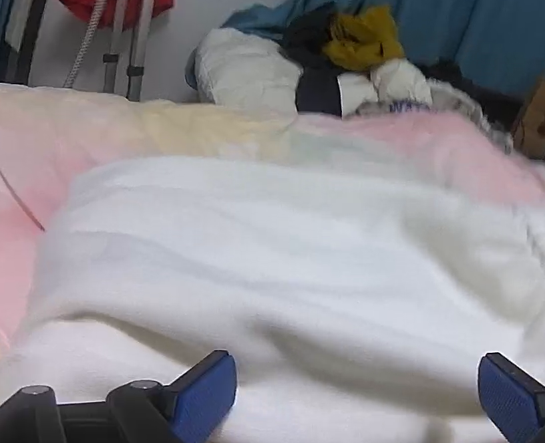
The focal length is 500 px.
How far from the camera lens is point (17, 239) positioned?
0.36 meters

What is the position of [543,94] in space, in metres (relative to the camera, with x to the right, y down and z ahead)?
(0.982, -0.487, 1.622)

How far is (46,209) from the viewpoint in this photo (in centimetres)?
41.3

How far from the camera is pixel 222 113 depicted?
2.352ft

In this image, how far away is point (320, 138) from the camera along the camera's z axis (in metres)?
0.69

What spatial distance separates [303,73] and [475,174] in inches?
29.93

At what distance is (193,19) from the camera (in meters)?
1.61

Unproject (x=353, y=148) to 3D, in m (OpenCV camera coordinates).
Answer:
(0.111, -0.102, 0.686)

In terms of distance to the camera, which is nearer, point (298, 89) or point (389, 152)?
point (389, 152)

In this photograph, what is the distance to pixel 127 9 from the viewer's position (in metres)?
1.47

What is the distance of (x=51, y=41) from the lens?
60.77 inches

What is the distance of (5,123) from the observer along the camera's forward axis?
51.7cm

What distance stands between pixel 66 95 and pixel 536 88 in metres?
1.65

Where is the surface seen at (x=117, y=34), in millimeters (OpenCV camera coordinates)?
(-515, -592, 1480)

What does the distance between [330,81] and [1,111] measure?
0.90 metres

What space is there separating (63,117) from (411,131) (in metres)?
0.51

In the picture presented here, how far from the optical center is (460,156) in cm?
67.9

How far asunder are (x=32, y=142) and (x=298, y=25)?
1.09m

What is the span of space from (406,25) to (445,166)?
1217 mm

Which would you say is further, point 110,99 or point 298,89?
point 298,89
